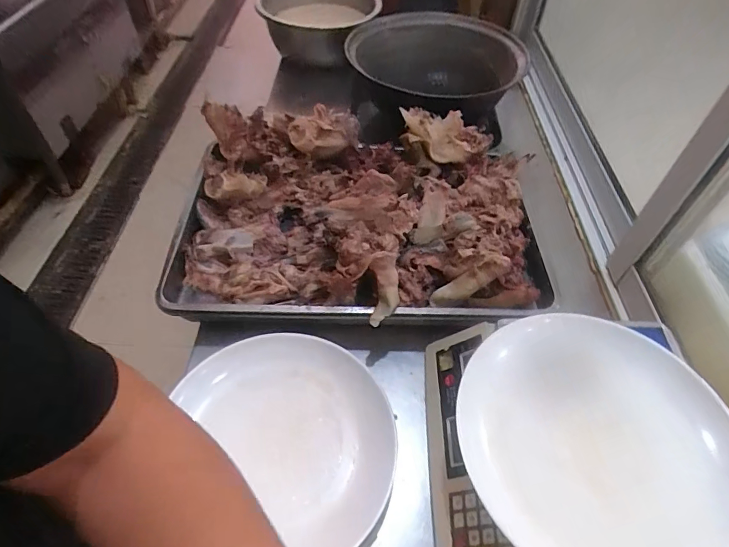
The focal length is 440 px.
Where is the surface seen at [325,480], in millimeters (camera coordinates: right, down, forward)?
(-47, 248, 525)

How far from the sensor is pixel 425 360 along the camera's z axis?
65.3cm

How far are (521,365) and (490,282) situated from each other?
7.00 inches

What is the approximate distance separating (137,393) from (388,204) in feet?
1.505

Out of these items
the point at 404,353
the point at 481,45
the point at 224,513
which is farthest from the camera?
the point at 481,45

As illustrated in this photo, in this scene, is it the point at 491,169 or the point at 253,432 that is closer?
the point at 253,432

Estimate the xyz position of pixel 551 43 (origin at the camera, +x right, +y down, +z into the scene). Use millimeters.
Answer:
(517, -635, 1212)

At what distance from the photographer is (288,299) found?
2.118 ft

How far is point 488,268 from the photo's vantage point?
62.5cm

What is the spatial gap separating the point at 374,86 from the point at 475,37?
0.834ft

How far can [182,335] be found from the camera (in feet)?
5.593

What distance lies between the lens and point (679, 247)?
0.638 metres

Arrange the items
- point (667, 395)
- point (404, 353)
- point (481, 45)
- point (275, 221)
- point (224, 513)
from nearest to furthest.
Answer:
point (224, 513)
point (667, 395)
point (404, 353)
point (275, 221)
point (481, 45)

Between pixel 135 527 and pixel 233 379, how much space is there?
11.80 inches

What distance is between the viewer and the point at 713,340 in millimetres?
644

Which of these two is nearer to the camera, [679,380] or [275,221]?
[679,380]

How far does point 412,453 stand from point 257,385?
0.742 ft

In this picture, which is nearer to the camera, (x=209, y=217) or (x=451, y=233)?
(x=451, y=233)

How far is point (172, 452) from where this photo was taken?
0.302m

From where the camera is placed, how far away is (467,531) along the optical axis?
0.475m

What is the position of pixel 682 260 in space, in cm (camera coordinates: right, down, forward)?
(46.6, -1.9, 64.3)

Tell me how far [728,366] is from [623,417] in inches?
12.19

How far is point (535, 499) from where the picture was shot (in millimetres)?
427
